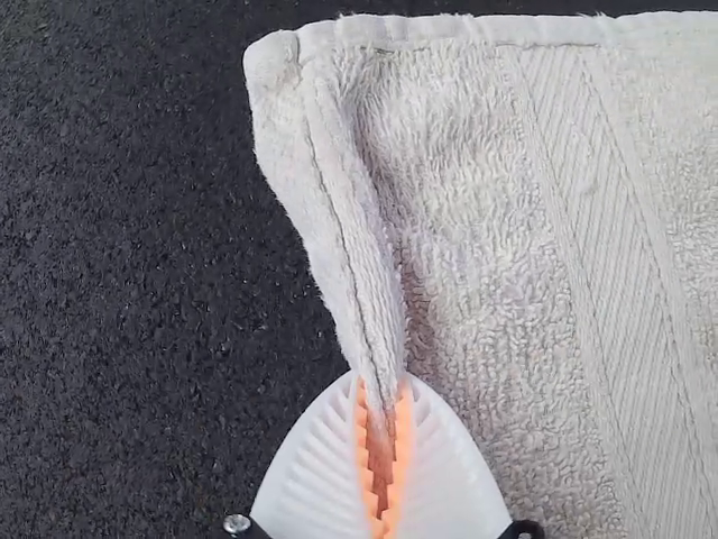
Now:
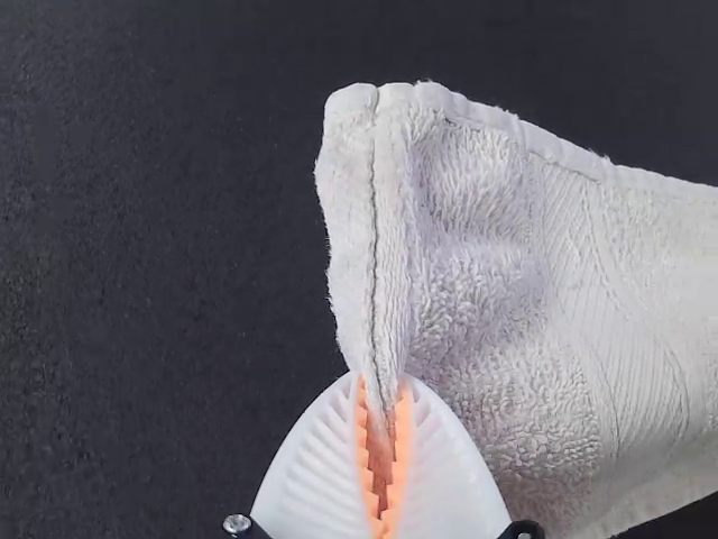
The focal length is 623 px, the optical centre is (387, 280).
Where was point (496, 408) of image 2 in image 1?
moved
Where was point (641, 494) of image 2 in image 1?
out of view
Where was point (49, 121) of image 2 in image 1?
out of view
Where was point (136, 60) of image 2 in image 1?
out of view
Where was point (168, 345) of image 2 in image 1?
out of view
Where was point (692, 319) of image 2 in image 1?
out of view
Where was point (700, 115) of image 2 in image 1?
out of view
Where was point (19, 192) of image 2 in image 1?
out of view
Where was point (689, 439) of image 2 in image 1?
out of view
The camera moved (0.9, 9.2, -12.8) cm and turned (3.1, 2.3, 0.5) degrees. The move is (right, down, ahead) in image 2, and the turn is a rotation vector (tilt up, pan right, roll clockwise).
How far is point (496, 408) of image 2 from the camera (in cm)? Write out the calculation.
Match in image 1: it moved, so can't triangulate
Depth ≈ 14.3 cm
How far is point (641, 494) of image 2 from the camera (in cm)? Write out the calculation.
Match in image 1: out of view, so can't triangulate
Depth ≈ 15.2 cm
